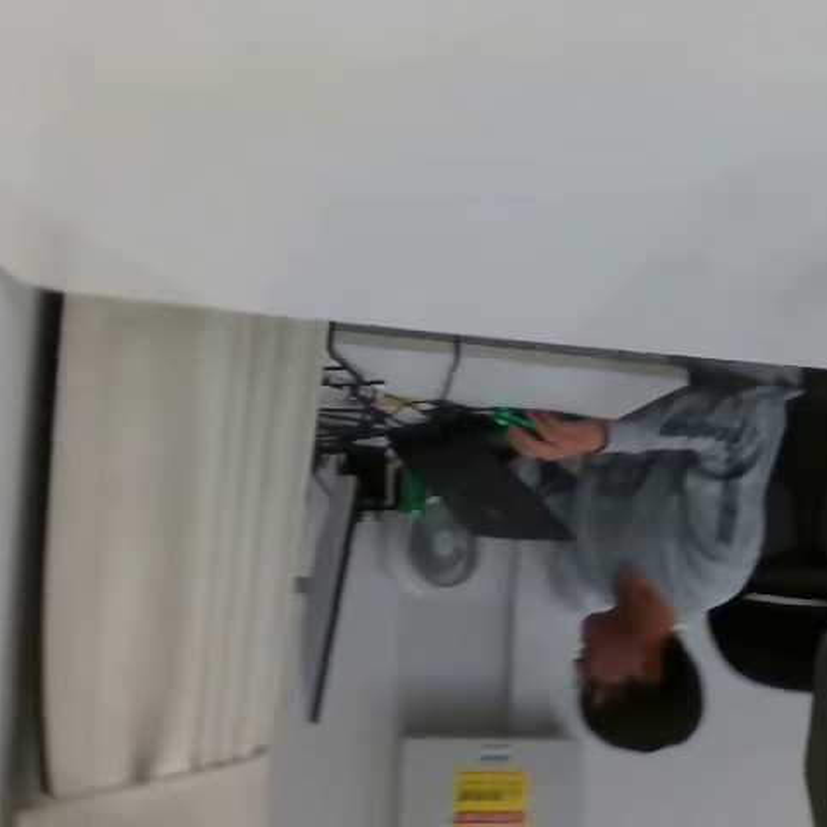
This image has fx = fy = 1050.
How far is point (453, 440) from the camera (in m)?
1.74
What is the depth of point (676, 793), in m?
2.97
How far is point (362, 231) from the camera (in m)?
0.53
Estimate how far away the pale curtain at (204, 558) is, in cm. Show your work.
True size: about 18.3 cm
Opposite edges: (48, 544), (296, 567)
Apparent size = sqrt((296 - 48)^2 + (567 - 544)^2) = 249 px
Distance = focal length * true size / apparent size = 1050 * 18.3 / 249 = 77.2 cm
